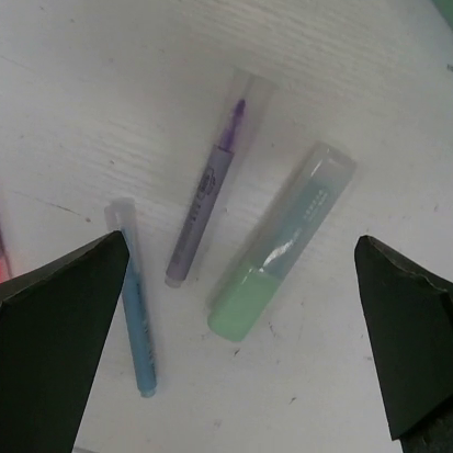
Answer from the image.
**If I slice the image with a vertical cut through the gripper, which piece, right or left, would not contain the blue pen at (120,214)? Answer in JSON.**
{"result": "right"}

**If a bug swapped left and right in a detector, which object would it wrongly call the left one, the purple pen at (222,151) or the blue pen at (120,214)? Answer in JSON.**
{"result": "the purple pen"}

